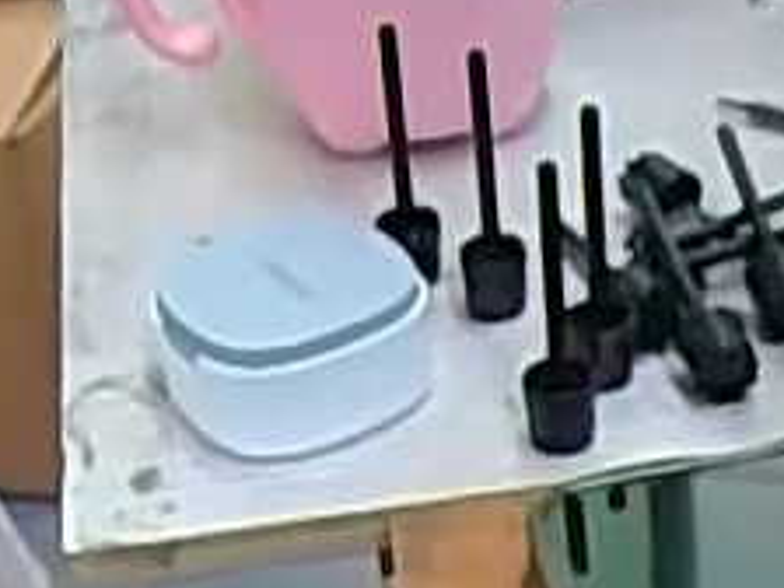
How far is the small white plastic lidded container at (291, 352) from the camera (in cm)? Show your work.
Endpoints: (155, 333), (431, 333)
True size ≈ 5.9 cm
Size in pixels = 431 - 155 = 276 px
Focal length ≈ 2260 px
Depth = focal length · true size / size in pixels = 2260 · 5.9 / 276 = 48.3 cm
